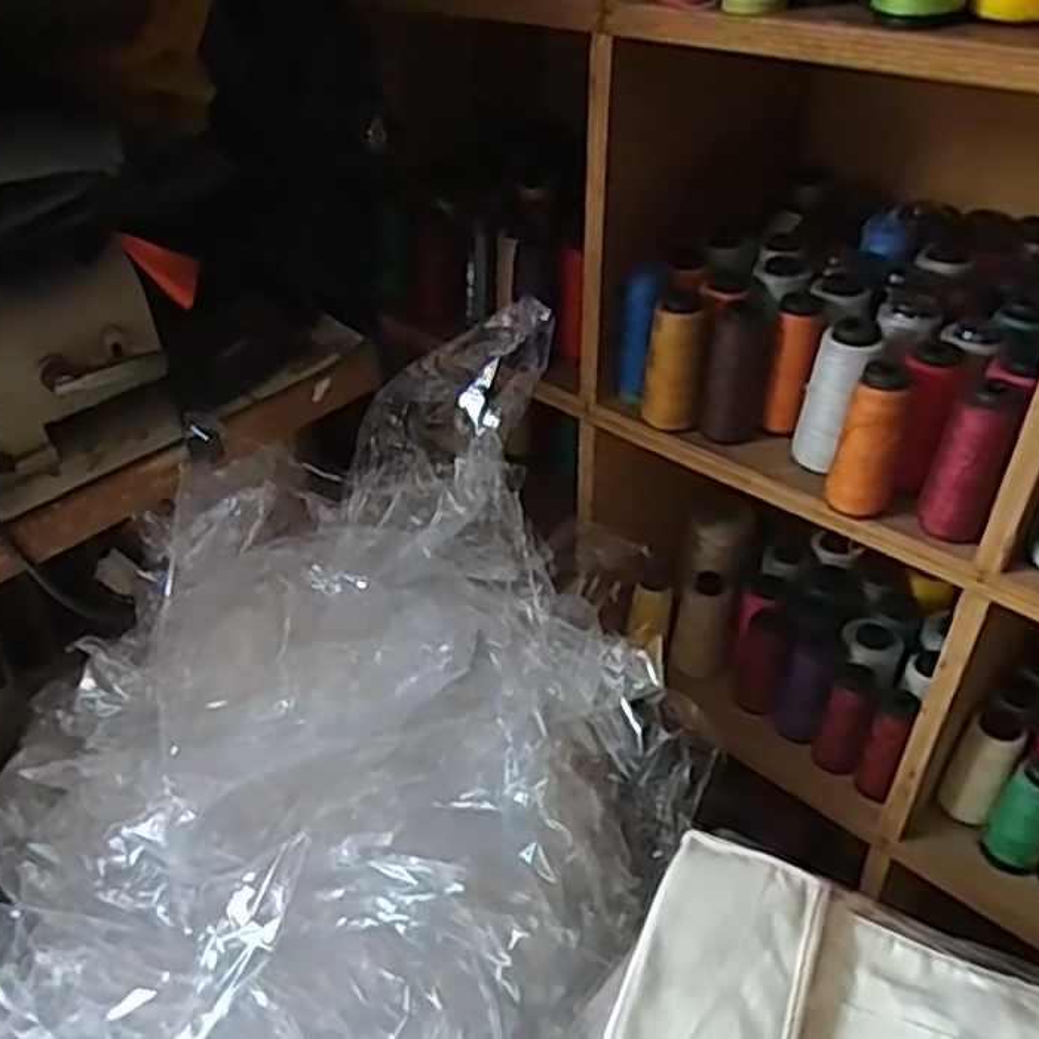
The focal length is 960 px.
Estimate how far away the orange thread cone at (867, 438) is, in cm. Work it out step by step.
Edge pixels: (896, 362), (850, 518)
Physical span ≈ 11.5 cm
Span in the image = √((896 − 850)² + (518 − 362)²) = 163 px
Distance from the camera = focal length × physical span ÷ span in the image = 960 × 11.5 ÷ 163 = 67.7 cm
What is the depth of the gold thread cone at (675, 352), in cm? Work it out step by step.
Edge pixels: (681, 290), (664, 431)
Physical span ≈ 11.7 cm
Span in the image = √((681 − 664)² + (431 − 290)²) = 142 px
Distance from the camera = focal length × physical span ÷ span in the image = 960 × 11.7 ÷ 142 = 79.1 cm
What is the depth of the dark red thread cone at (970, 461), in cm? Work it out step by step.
Edge pixels: (1000, 380), (943, 542)
Physical span ≈ 11.5 cm
Span in the image = √((1000 − 943)² + (542 − 380)²) = 172 px
Distance from the camera = focal length × physical span ÷ span in the image = 960 × 11.5 ÷ 172 = 64.2 cm
